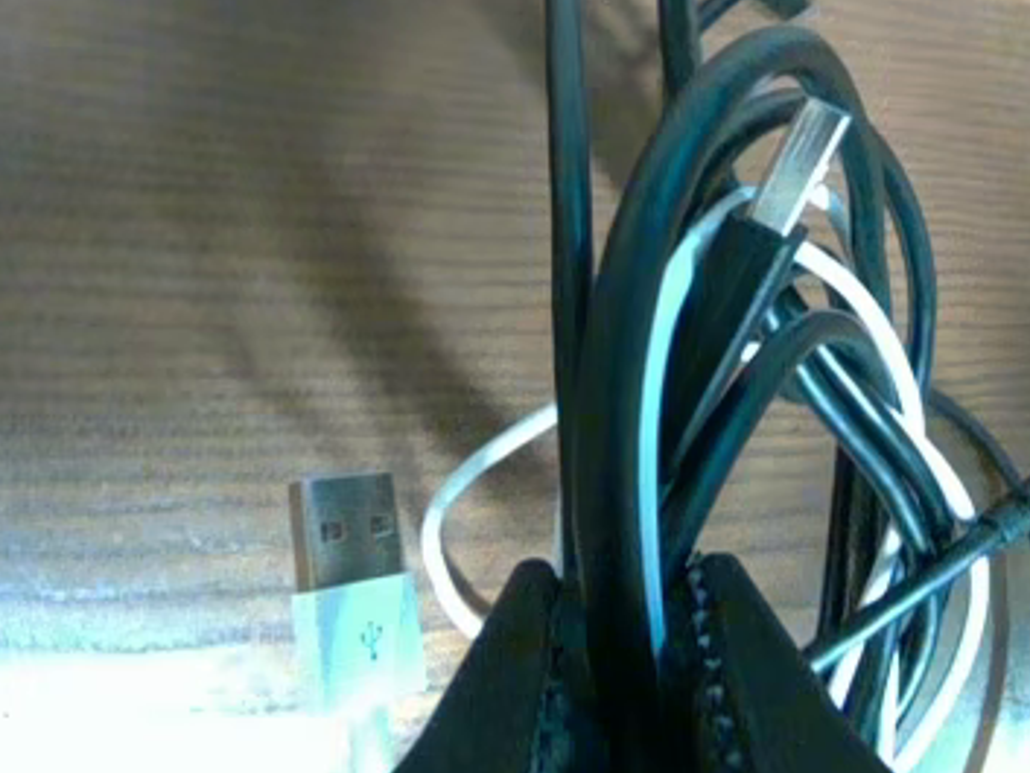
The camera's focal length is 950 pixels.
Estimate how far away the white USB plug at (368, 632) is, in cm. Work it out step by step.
Actual size ~ 2.4 cm
Edge pixels: (297, 641), (419, 626)
Size in pixels = sqrt((419 - 297)**2 + (641 - 626)**2) = 123 px
Depth = focal length * actual size / size in pixels = 950 * 2.4 / 123 = 18.5 cm
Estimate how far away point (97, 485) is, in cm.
16.6
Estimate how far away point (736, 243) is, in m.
0.095
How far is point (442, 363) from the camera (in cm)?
20.2
